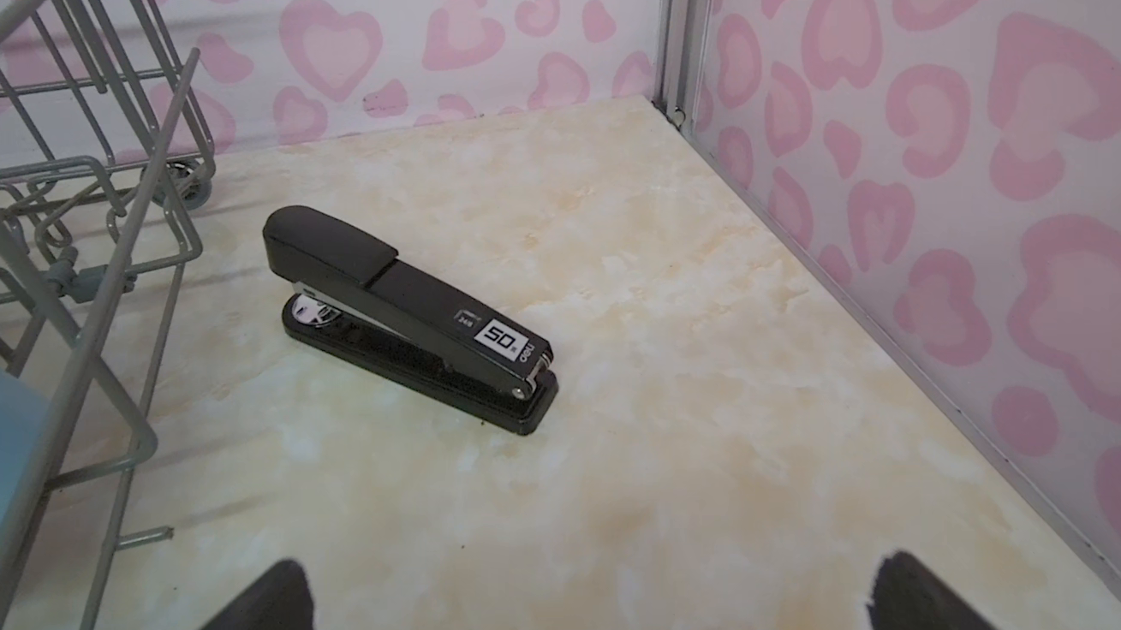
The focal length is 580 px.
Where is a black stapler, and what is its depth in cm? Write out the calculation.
Position in the image: (365, 309)
Edges: (267, 256), (556, 392)
Span in the image = sqrt((556 - 267)^2 + (392 - 256)^2) = 319 px
True span ≈ 14.7 cm
Depth = focal length * true span / span in the image = 580 * 14.7 / 319 = 26.7 cm
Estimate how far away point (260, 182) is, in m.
0.404
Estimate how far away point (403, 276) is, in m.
0.259
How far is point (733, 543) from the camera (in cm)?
22.1
